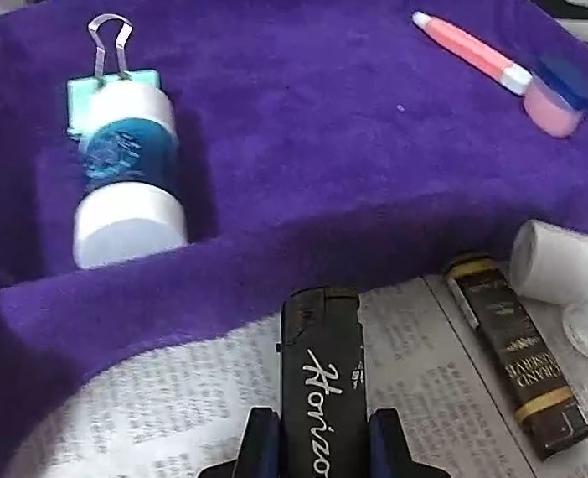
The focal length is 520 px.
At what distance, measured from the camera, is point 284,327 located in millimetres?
130

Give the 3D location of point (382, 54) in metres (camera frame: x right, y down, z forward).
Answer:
(0.049, -0.107, 0.280)

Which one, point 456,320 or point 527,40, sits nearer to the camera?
point 456,320

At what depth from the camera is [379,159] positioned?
0.219m

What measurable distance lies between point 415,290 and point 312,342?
68mm

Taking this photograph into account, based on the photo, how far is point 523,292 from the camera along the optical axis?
0.566 feet

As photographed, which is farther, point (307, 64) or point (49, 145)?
point (307, 64)

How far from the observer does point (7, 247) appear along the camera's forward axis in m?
0.160

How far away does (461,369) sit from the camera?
6.41 inches

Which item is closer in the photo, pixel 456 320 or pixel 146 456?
pixel 146 456

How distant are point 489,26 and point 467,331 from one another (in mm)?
239

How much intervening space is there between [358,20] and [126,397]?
256 millimetres

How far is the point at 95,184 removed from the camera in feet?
0.509

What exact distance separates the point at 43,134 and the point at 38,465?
150 millimetres

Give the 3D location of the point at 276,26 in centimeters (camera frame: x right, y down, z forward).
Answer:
(-1.1, -12.7, 28.8)

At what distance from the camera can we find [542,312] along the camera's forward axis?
0.588ft

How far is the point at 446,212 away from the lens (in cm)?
15.9

